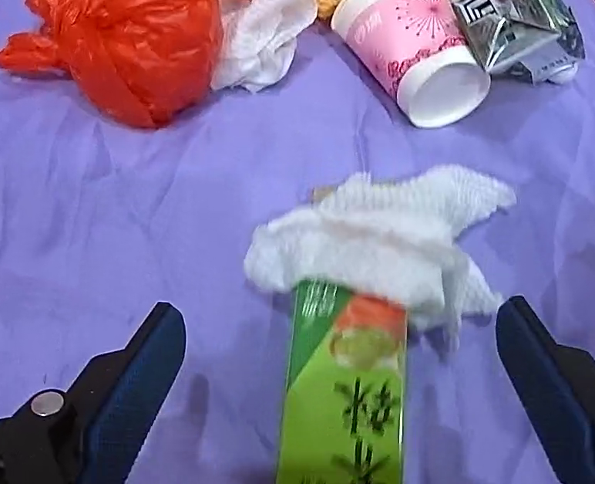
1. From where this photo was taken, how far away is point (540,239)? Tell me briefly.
Measured from the camera, point (540,239) is 0.220m away.
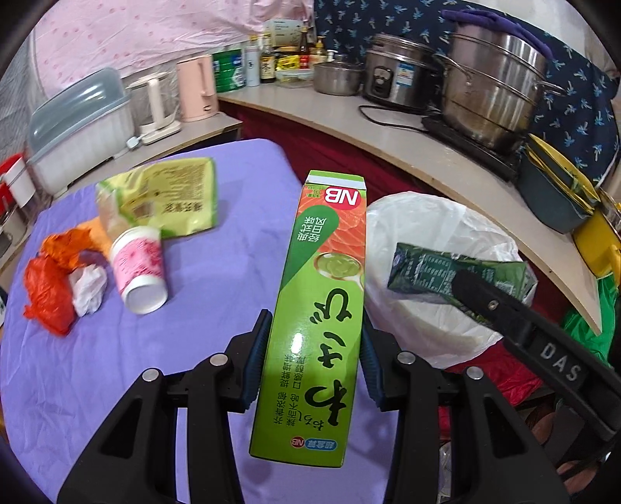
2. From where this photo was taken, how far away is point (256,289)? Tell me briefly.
Measured from the camera, point (256,289) is 0.256m away.
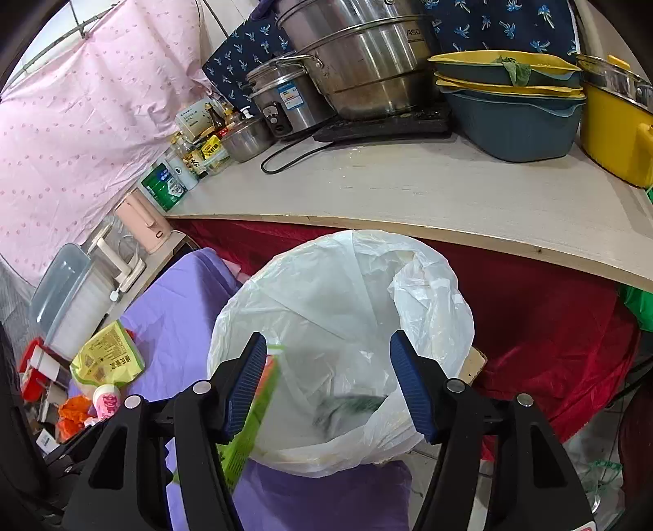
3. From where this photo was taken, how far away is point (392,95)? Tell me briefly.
Measured from the camera, point (392,95) is 0.345m away.
